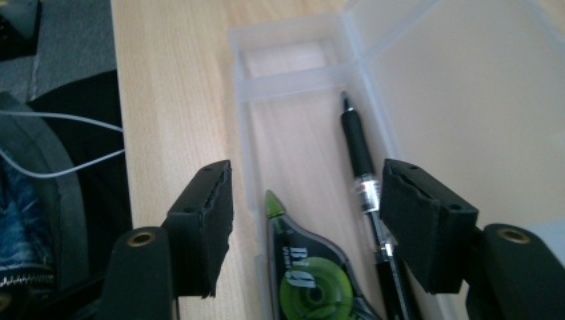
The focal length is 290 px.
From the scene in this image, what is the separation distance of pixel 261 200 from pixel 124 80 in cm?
12.5

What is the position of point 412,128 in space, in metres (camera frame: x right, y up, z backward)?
(0.076, 0.018, -0.169)

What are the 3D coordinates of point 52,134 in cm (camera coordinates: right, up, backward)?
(-20.5, 2.3, -25.7)

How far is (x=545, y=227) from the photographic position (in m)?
0.144

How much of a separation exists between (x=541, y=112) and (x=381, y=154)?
0.100 metres

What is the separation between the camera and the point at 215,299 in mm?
138

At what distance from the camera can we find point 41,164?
23.5 cm

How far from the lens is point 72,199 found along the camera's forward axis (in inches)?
9.01

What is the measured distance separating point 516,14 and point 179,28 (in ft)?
0.777

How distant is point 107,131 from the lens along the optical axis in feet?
0.887

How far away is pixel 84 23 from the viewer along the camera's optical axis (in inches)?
44.82

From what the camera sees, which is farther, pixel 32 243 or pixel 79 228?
pixel 79 228

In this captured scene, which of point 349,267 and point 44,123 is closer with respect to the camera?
point 349,267

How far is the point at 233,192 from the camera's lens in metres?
0.158

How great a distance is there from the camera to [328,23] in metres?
0.204

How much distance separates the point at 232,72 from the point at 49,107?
222 millimetres

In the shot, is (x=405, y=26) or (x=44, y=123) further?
(x=44, y=123)
